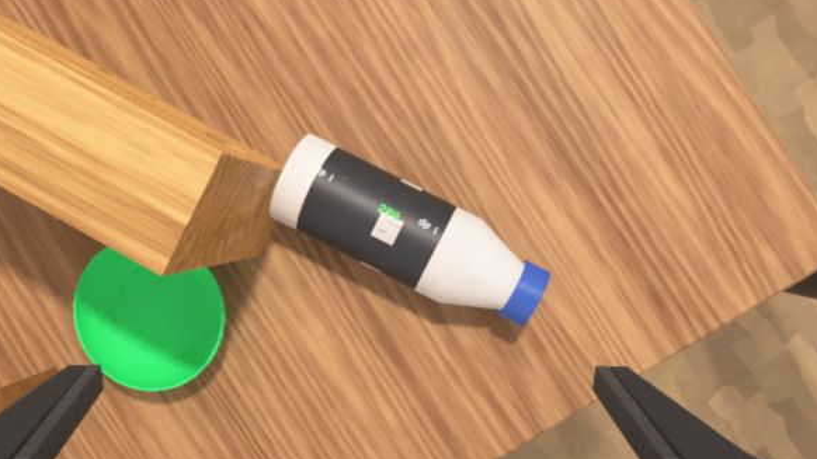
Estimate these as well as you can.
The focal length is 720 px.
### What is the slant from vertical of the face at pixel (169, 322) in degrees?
90 degrees

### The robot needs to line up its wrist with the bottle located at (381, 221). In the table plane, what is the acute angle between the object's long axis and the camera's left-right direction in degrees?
27 degrees

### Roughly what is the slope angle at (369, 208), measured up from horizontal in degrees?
10 degrees

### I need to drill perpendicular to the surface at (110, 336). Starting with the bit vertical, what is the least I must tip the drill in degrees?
44 degrees

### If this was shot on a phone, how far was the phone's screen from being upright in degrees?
87 degrees

